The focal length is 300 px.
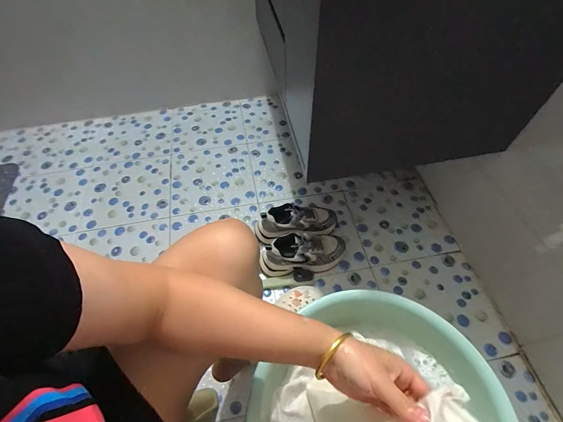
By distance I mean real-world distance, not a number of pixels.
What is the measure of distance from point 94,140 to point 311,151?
98.2 cm

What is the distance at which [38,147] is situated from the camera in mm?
1140

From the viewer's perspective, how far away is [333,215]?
3.122 feet

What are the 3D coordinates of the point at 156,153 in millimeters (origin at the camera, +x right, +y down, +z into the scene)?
(-490, -227, 1179)

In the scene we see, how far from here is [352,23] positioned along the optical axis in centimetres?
42.1

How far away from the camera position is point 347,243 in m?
0.940

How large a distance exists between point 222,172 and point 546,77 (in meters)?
0.906

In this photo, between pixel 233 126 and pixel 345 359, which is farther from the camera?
pixel 233 126

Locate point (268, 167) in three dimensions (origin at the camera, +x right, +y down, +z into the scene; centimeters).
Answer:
(-4.9, -16.6, 113.6)

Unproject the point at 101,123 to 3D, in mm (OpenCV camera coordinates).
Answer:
(-714, -346, 1194)

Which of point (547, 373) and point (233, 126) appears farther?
point (233, 126)

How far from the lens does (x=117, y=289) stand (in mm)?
246

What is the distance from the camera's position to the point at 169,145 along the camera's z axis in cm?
120.9

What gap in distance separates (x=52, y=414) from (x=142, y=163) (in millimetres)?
1080

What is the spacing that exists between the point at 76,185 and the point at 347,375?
1.132m

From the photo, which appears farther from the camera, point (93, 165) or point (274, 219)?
point (93, 165)

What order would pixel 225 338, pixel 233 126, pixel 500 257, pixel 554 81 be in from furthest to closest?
pixel 233 126 > pixel 500 257 > pixel 554 81 > pixel 225 338

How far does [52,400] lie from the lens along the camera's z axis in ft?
0.606

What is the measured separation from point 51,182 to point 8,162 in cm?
21.7

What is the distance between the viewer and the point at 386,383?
287 mm

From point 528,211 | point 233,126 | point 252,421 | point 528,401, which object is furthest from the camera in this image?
point 233,126

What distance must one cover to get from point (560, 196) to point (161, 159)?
1.336m

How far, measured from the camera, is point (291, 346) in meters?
0.312
